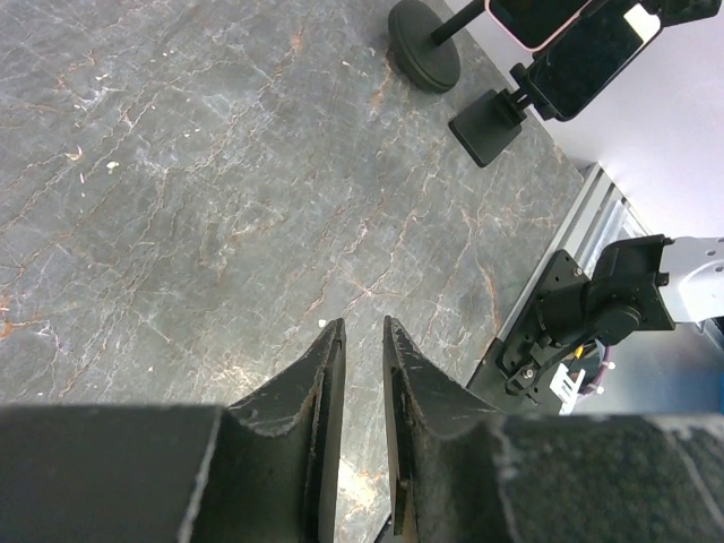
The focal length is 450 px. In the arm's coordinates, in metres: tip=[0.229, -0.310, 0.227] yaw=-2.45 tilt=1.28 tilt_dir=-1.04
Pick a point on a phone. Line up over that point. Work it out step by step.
Phone: pixel (532, 22)
Where the gripper would land: (229, 390)
Gap right in the image ≈ 0.205 m
Gap up in the image ≈ 0.323 m
Image right, in the arm's axes = (cos(yaw), sin(yaw)) = (cos(-2.45), sin(-2.45)) = (-0.770, -0.638)
Image up, in the arm's axes = (-sin(yaw), cos(yaw)) = (0.638, -0.770)
Move = gap right * image right + gap up * image up = 0.205 * (-0.770, -0.638) + 0.323 * (0.638, -0.770) = (0.048, -0.380) m
Target = tip + move = (0.229, -0.310) + (0.048, -0.380) = (0.277, -0.690) m
Length of the move = sqrt(0.048^2 + (-0.380)^2) = 0.383 m
Lined up already (within 0.02 m)? 0.383 >= 0.02, so no
